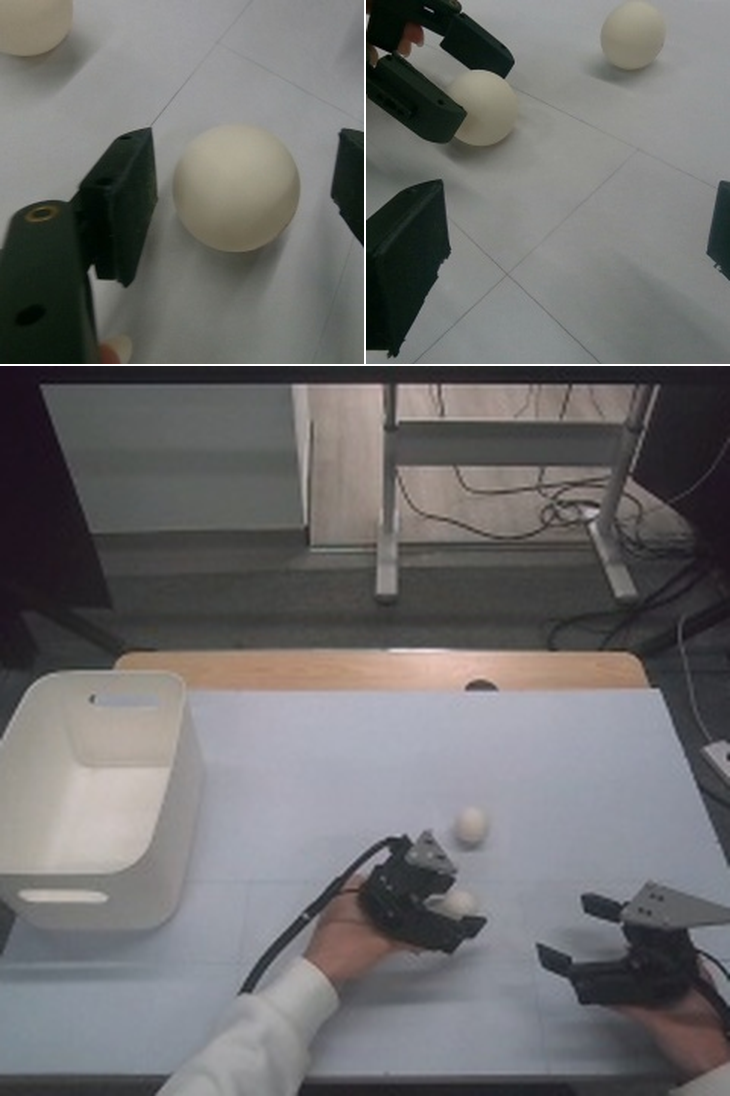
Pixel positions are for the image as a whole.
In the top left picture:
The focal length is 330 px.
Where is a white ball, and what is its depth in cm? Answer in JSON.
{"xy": [237, 187], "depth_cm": 8.8}
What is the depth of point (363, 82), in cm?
16.7
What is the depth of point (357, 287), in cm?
12.1
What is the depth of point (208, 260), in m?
0.115
